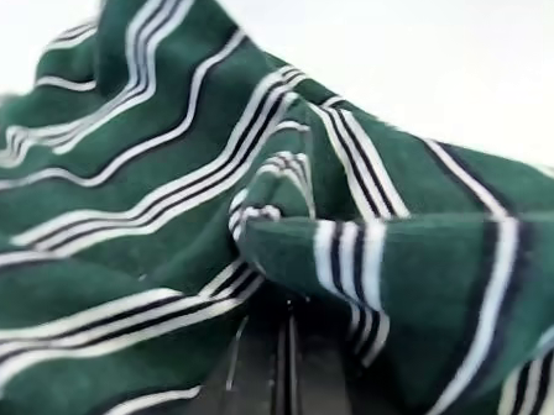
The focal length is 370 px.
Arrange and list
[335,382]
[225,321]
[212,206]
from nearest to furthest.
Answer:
[335,382], [225,321], [212,206]

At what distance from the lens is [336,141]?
10.5 centimetres

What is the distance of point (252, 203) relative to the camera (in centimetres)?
8.3

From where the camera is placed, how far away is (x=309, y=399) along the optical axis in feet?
0.189

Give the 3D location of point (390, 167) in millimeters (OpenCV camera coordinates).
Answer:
(29, -10, 96)

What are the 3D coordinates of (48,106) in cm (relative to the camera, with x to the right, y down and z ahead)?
(-8.0, -3.5, 14.7)

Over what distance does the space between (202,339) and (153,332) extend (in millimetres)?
10

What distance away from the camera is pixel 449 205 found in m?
0.083

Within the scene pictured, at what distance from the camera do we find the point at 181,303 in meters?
0.083

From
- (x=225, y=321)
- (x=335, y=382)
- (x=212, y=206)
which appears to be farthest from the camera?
(x=212, y=206)

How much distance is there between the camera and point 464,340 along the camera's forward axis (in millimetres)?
61

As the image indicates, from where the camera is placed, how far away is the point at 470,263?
0.190ft

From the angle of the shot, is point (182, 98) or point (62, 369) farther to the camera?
point (182, 98)

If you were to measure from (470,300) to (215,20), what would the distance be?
0.112 m

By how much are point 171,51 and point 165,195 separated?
49 millimetres

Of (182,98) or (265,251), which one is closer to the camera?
(265,251)

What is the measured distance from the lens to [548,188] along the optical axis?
0.256 ft

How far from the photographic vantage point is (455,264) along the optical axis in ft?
0.192

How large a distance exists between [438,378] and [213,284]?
0.053 m

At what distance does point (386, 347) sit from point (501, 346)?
0.065ft

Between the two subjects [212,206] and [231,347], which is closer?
[231,347]

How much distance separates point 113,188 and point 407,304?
96mm

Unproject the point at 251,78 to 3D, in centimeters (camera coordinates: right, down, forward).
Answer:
(-0.7, -3.8, 12.2)
